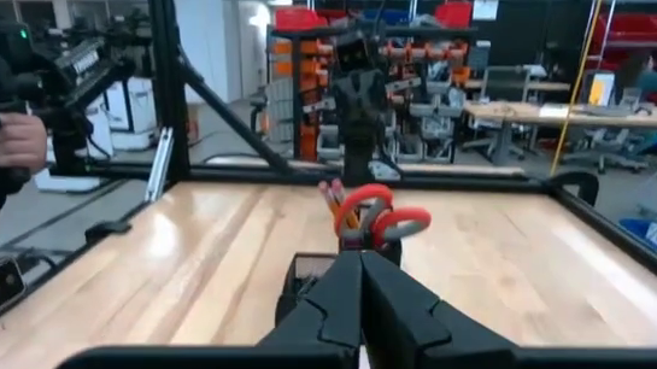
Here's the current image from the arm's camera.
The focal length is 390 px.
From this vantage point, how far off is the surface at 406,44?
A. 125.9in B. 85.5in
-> B
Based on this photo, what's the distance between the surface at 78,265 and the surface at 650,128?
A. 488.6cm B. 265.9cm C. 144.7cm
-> B
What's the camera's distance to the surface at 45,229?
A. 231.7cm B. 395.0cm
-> A
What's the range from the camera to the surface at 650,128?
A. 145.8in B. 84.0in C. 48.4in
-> B
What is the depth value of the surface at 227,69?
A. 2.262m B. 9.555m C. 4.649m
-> C
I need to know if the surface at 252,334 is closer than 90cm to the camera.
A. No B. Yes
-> B
